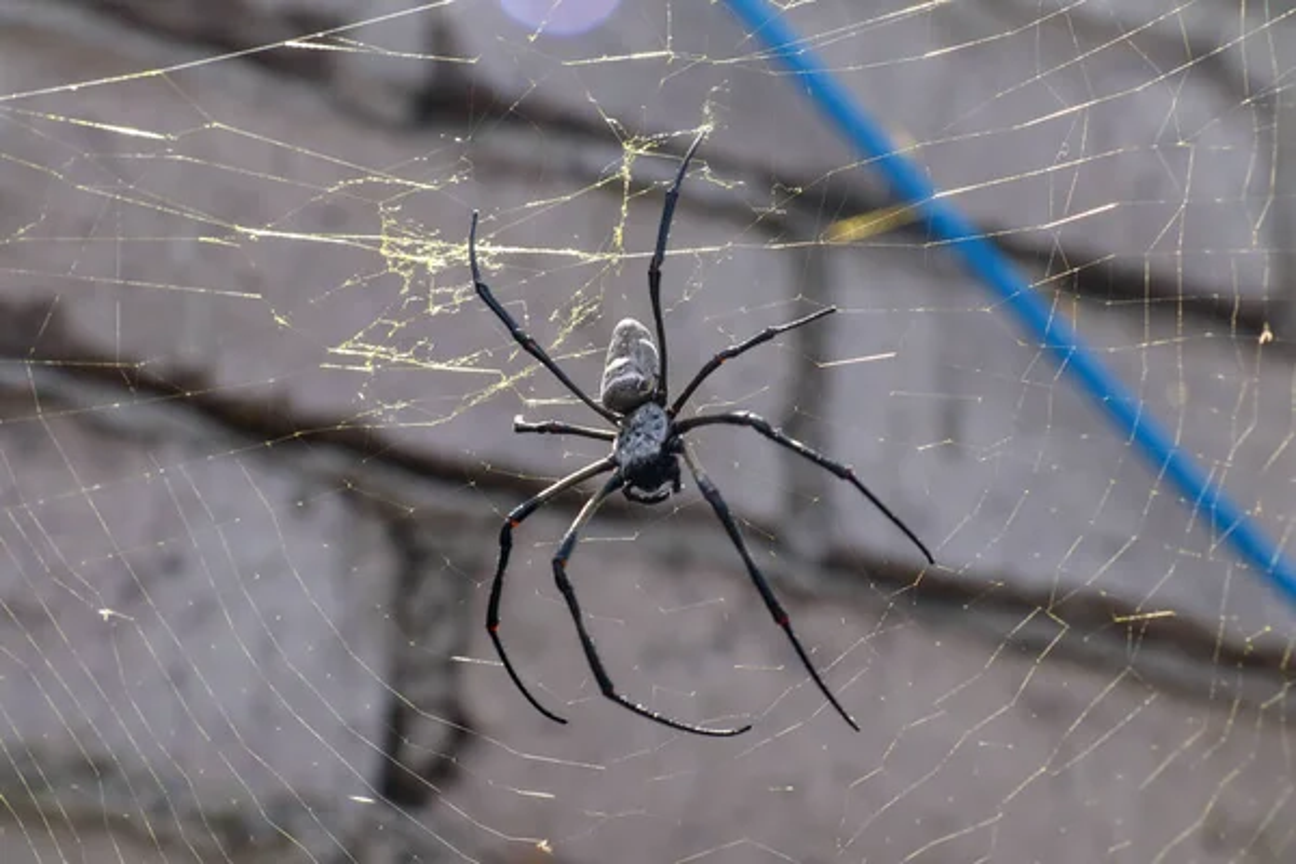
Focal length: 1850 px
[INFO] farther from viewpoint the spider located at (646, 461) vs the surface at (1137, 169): the surface at (1137, 169)
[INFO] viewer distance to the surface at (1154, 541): 333 mm
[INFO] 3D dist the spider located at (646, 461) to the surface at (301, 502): 61 mm
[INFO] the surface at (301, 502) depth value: 295 mm
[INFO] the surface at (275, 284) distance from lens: 291 mm
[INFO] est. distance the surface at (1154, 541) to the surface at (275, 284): 162 mm
